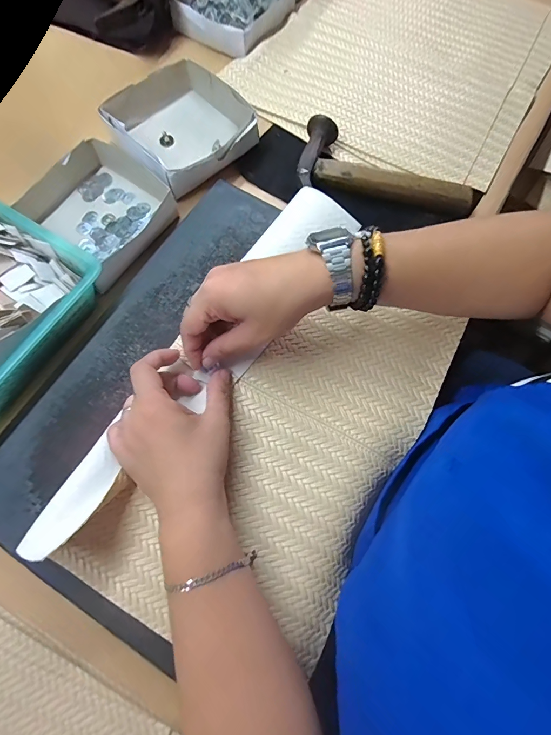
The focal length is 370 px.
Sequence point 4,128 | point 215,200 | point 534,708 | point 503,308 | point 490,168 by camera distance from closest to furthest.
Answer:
point 534,708 < point 503,308 < point 215,200 < point 490,168 < point 4,128

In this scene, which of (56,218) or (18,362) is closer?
(18,362)

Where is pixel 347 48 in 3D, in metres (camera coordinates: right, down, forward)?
(0.099, -0.436, 0.508)

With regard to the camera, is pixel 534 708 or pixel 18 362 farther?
pixel 18 362

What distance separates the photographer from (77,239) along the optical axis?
0.413 metres

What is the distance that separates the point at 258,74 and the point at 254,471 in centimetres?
50.2

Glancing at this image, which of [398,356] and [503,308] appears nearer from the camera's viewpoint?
[503,308]

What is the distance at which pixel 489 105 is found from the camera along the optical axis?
47.8 cm

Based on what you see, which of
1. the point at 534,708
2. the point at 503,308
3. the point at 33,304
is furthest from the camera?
the point at 33,304

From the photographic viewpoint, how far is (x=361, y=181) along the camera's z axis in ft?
1.386

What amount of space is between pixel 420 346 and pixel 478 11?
1.801 ft

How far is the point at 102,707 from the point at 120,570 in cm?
9.1

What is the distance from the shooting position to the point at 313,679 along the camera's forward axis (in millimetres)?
279

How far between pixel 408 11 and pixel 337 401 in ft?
1.924

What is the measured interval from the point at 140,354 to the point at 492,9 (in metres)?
0.696

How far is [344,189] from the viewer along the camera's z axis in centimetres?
43.0

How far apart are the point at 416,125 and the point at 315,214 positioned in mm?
236

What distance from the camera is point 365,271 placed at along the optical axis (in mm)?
273

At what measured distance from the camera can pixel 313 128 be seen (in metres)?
0.439

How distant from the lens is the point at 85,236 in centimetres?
41.5

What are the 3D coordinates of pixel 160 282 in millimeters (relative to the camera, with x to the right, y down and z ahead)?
(-116, -86, 375)

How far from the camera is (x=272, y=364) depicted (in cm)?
35.0

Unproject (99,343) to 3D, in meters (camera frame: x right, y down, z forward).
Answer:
(-0.168, -0.023, 0.353)
